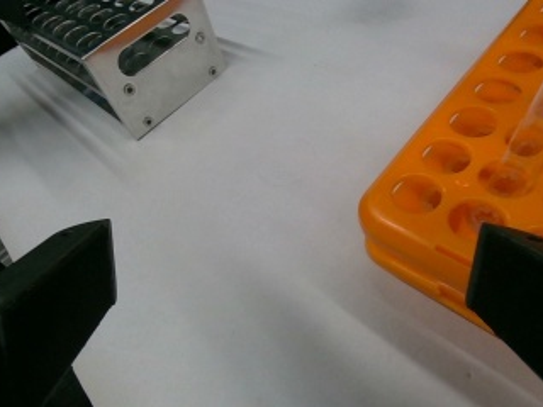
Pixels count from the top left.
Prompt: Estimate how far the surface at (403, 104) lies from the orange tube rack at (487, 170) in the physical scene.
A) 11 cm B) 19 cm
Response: A

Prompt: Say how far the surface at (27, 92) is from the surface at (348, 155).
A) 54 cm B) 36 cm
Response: B

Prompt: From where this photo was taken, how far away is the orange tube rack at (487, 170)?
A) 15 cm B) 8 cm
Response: A

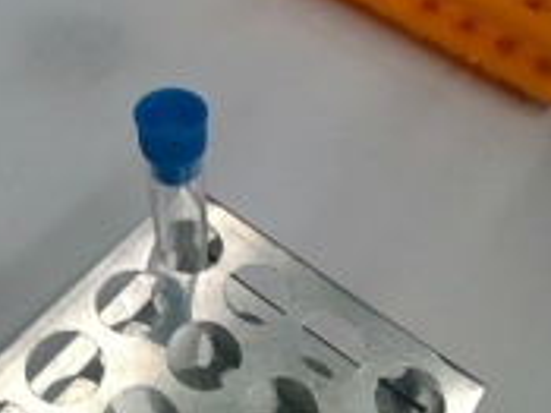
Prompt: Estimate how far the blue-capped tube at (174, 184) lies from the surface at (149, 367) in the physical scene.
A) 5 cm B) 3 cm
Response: A

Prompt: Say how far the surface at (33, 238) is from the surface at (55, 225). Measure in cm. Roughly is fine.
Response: 1 cm.

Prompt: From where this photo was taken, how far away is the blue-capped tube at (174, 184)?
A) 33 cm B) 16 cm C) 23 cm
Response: B

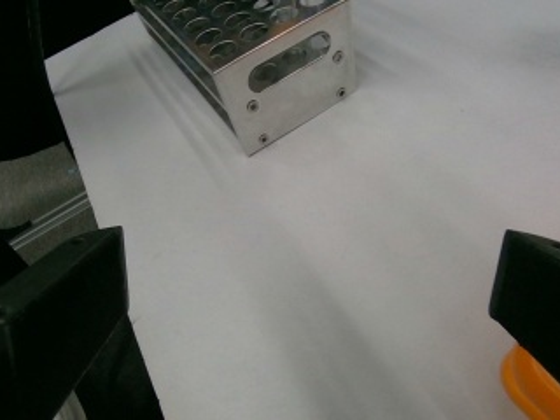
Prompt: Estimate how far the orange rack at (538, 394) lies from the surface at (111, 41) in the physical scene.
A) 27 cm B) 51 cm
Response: B

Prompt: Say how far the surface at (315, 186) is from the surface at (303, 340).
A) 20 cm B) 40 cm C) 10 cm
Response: C

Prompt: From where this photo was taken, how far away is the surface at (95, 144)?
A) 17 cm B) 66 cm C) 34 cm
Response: C

